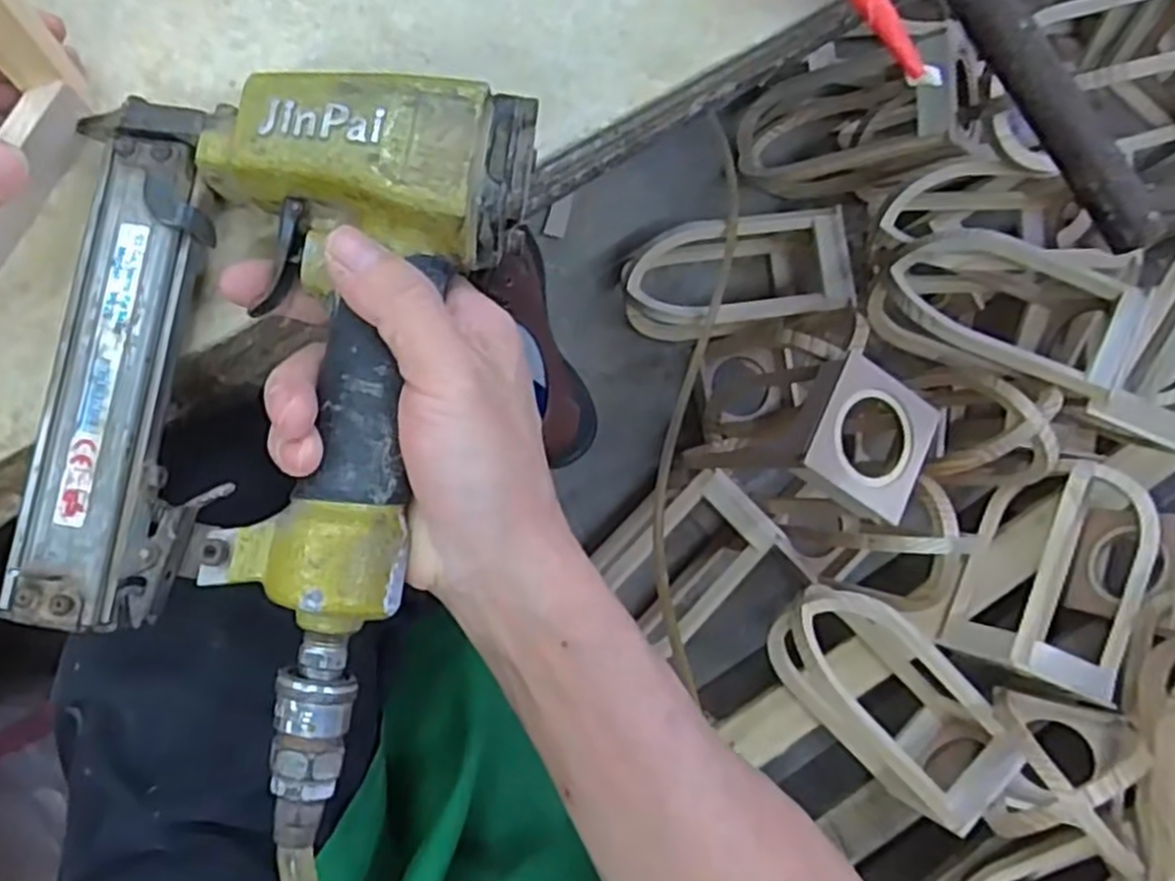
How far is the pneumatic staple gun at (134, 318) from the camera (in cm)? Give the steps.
Endpoints: (306, 71), (309, 611)
Actual size ≈ 17.0 cm
Size in pixels = √((309 − 306)² + (611 − 71)²) = 540 px
Focal length ≈ 780 px
Distance from the camera = focal length × actual size ÷ size in pixels = 780 × 17.0 ÷ 540 = 24.6 cm
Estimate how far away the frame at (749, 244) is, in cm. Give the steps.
Endpoints: (623, 290), (849, 253)
Actual size ≈ 28.3 cm
Size in pixels = √((849 − 623)² + (290 − 253)²) = 229 px
Distance from the camera = focal length × actual size ÷ size in pixels = 780 × 28.3 ÷ 229 = 96.4 cm
